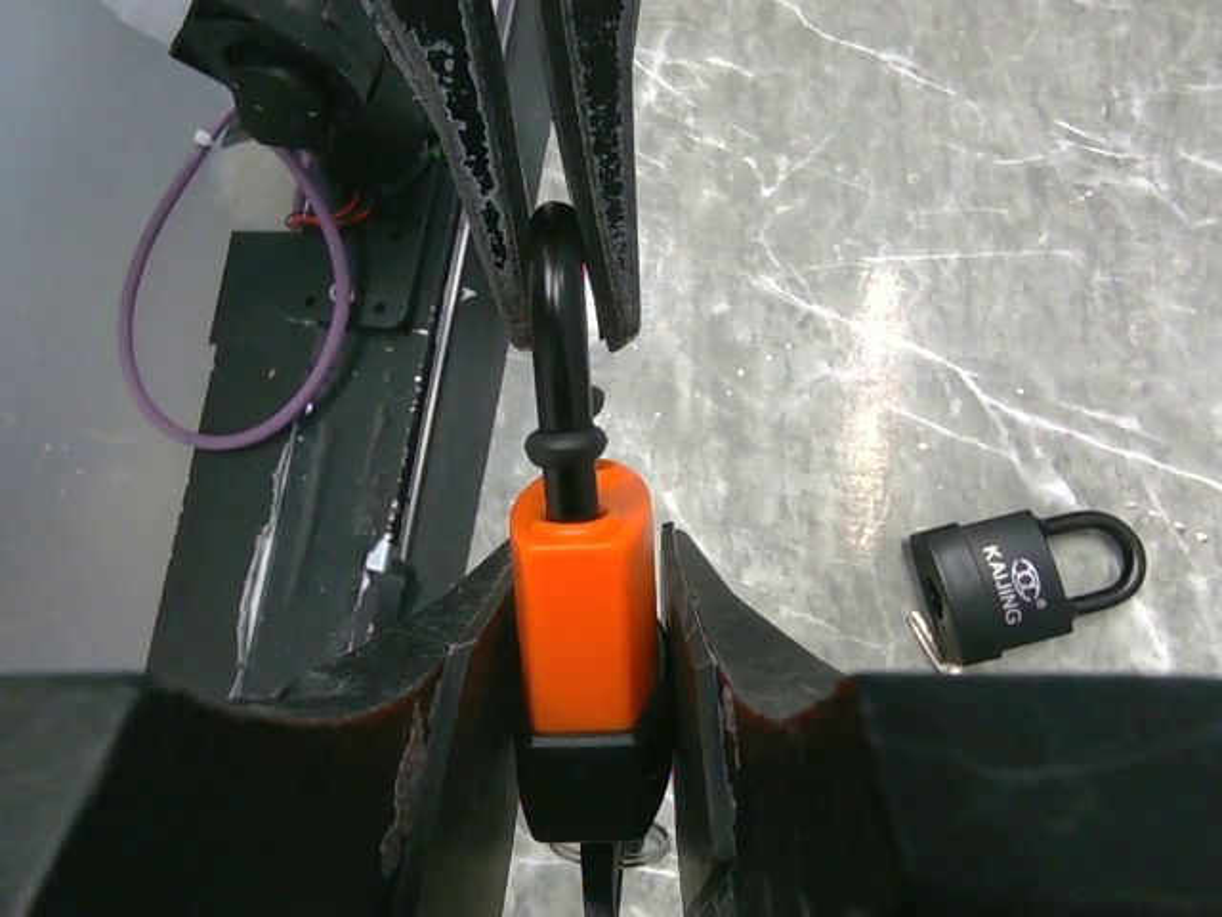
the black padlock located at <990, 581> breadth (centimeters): 5.1
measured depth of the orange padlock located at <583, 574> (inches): 3.7
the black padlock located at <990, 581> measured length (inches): 3.6
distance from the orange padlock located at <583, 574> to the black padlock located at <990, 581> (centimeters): 26.2
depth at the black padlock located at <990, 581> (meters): 0.302
